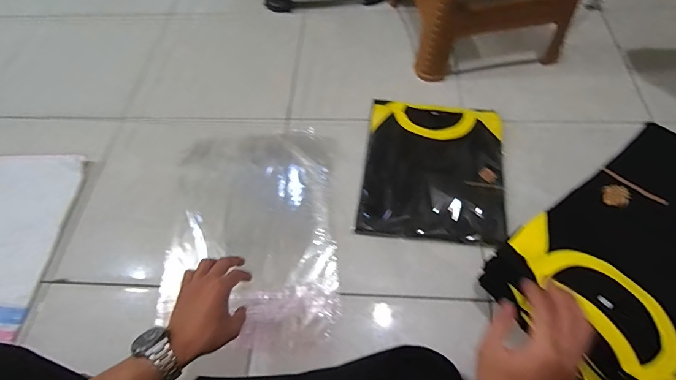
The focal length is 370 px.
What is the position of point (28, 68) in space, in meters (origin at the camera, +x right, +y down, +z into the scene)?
(-0.876, -0.345, 1.059)

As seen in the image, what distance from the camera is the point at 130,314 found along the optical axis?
0.665m

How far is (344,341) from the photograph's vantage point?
60.8cm

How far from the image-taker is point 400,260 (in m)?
0.679

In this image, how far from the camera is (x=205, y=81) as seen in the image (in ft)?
3.194

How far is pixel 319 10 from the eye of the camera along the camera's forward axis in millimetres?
1044

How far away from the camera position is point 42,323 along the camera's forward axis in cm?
65.0

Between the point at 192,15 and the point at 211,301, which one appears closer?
the point at 211,301

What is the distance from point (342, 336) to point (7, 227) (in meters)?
0.713

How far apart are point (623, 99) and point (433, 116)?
42.9 centimetres

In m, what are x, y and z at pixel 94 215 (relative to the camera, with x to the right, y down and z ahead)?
(-0.490, 0.051, 0.753)

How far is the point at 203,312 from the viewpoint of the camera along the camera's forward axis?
465mm

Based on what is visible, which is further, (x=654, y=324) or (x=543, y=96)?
(x=543, y=96)

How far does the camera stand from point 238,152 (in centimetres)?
81.6

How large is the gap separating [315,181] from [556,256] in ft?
1.461

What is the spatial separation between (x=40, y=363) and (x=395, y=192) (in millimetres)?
625

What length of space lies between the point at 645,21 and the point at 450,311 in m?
0.918

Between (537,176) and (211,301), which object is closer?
(211,301)

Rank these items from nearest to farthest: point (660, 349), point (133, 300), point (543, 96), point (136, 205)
point (660, 349) → point (133, 300) → point (136, 205) → point (543, 96)

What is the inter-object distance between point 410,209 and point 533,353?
15.10 inches

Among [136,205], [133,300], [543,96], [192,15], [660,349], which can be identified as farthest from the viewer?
[192,15]

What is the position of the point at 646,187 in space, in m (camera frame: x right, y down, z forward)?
(0.433, -0.004, 0.526)

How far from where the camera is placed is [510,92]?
87.5cm
